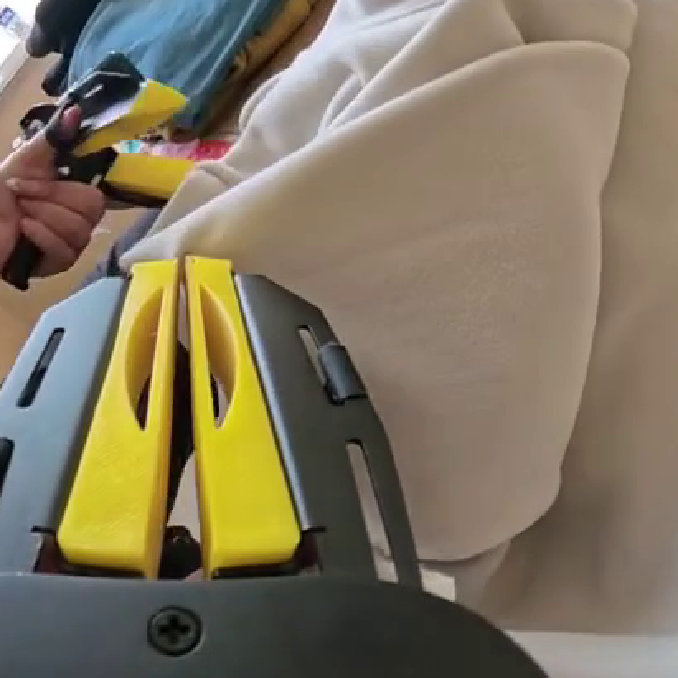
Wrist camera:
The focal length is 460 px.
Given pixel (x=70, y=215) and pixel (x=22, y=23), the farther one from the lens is pixel (x=22, y=23).
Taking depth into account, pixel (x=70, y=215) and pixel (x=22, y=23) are 162.1 centimetres apart.
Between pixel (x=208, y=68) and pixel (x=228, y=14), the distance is 8.4 centimetres.
